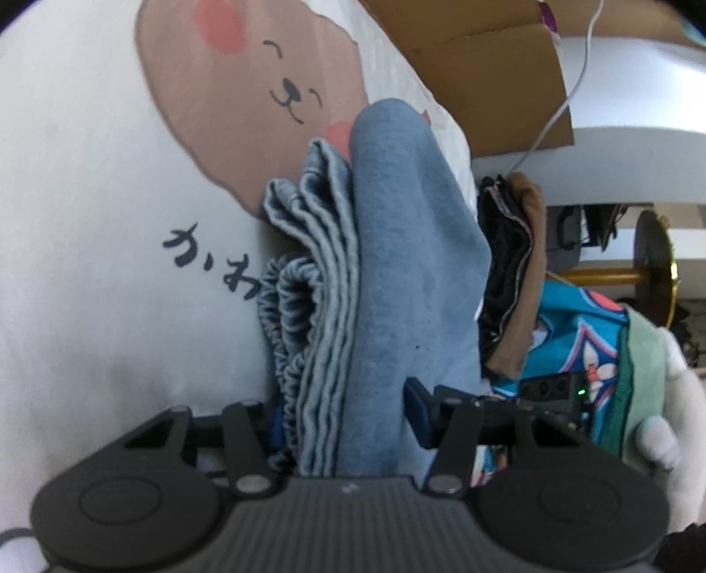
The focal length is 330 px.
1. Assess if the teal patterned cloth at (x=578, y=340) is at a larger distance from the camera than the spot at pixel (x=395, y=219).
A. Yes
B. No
A.
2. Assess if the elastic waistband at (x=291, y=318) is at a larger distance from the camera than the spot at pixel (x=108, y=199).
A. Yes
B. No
A.
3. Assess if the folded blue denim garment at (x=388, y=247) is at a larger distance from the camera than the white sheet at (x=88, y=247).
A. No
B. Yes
B.
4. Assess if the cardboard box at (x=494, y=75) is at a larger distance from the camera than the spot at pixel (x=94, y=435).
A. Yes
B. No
A.
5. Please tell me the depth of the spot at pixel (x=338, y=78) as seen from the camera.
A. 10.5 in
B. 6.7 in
B.
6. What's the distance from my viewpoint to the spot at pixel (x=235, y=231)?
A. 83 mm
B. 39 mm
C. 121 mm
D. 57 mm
C.
